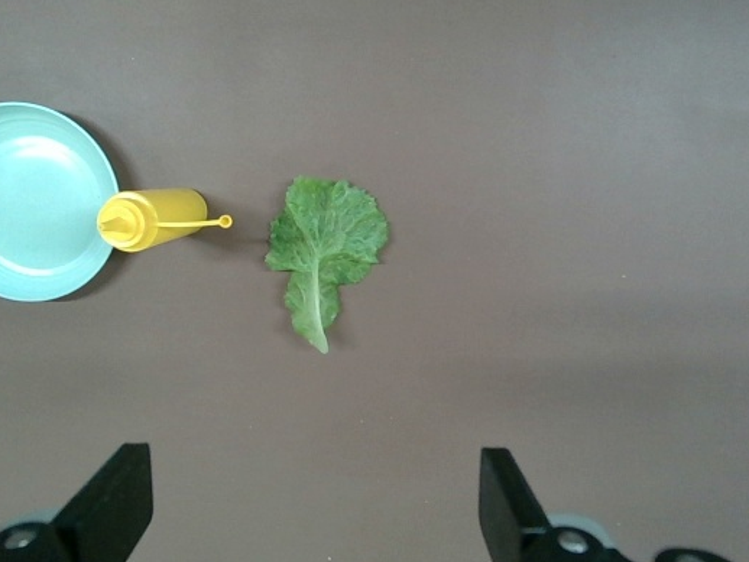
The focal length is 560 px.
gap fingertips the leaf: 408 mm
